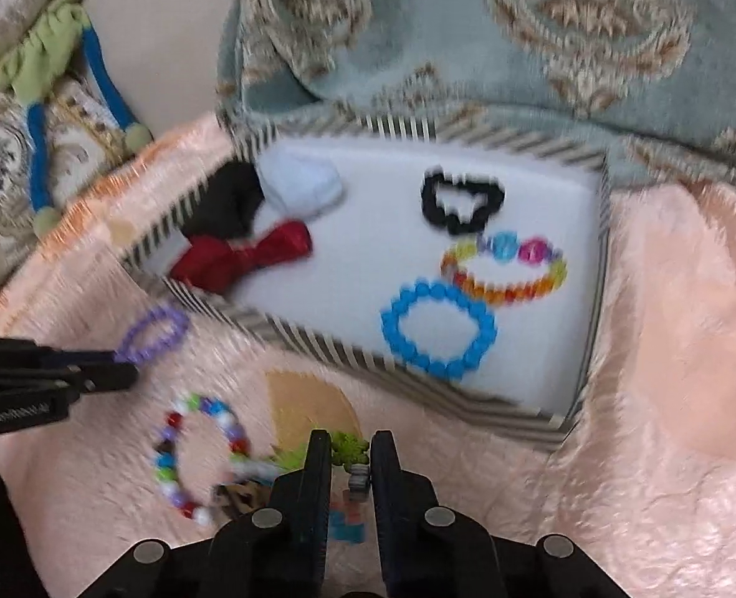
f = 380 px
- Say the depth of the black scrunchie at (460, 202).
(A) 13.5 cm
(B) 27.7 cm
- B
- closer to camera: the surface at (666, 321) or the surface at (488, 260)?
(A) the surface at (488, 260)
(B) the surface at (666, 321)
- B
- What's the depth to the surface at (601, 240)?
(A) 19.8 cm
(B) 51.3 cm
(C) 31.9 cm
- A
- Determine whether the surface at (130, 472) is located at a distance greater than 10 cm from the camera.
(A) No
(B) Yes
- B
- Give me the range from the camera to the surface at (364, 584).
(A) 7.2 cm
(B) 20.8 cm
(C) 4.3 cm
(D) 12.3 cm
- D
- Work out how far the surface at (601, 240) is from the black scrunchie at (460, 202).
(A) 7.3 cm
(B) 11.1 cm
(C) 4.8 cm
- B
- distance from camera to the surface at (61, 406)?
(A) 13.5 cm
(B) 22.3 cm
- A
